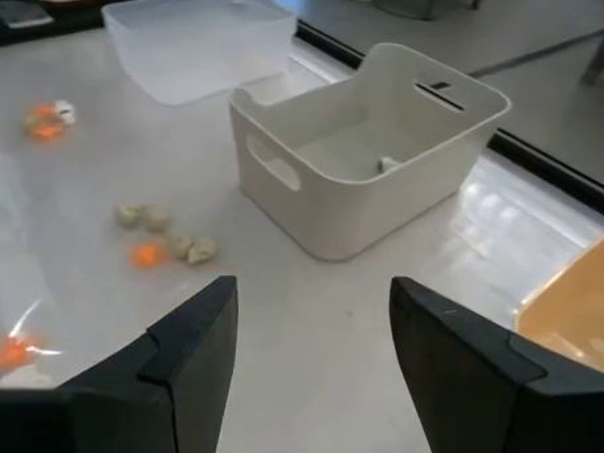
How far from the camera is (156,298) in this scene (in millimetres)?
275

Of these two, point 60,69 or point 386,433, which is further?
point 60,69

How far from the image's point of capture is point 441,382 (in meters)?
0.082

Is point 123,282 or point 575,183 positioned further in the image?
point 575,183

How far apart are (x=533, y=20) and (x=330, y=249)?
3587 mm

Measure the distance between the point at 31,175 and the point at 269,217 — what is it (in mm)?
205

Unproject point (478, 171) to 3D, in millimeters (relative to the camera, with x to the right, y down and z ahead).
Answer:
(165, -51, 408)

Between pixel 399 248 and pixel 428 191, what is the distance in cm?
4.9

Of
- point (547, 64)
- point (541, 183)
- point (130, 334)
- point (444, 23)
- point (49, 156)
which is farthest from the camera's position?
point (444, 23)

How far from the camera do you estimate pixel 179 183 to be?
0.357 meters

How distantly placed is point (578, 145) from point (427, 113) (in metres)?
2.089

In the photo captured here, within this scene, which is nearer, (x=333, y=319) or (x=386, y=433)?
(x=386, y=433)

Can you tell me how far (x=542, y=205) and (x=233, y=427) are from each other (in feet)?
1.038

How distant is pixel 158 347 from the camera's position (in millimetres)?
67

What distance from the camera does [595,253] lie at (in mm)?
270

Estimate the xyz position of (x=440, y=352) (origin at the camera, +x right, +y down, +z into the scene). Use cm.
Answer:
(2.6, 2.4, 8.2)

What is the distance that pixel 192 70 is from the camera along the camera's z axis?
433mm

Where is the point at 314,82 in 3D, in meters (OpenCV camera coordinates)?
(0.014, -0.169, 0.506)

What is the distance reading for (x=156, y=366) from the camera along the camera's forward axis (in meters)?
0.062

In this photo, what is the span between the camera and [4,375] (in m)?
0.224

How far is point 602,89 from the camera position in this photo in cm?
255.4

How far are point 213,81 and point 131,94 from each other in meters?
0.090

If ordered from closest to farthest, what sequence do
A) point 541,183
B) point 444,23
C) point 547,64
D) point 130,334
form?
1. point 130,334
2. point 541,183
3. point 547,64
4. point 444,23
